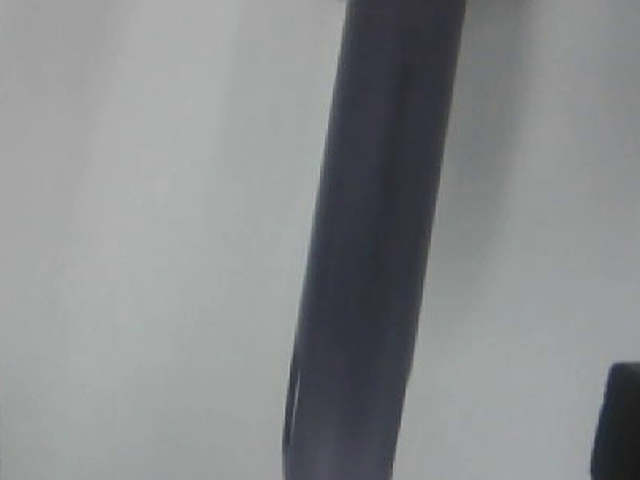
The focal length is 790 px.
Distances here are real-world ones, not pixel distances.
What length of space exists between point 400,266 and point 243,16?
0.527 ft

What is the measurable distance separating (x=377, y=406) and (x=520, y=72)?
0.17 meters

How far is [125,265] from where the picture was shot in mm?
323

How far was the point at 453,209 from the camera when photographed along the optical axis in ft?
1.03

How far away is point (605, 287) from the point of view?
0.32 metres

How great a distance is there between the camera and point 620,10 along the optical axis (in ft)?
0.98

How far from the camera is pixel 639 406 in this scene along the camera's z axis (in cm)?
11.0

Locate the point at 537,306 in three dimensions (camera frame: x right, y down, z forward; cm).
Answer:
(8.6, 2.6, 31.9)

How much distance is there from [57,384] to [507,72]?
0.729 ft

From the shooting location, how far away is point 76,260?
1.059 feet

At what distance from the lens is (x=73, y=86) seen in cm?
31.1

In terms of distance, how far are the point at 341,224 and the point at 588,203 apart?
16.1 centimetres

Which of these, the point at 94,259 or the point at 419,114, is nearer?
the point at 419,114

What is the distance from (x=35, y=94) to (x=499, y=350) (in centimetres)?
21.2

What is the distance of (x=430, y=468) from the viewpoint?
1.090 ft

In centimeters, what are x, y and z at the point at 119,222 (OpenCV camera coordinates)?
(-8.1, -0.7, 32.0)

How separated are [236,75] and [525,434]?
0.608 ft

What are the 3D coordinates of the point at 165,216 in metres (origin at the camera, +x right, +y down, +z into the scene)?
(-0.063, -0.010, 0.319)

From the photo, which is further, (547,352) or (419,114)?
(547,352)

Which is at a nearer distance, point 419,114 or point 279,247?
point 419,114

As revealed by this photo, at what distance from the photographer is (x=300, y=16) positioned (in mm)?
304
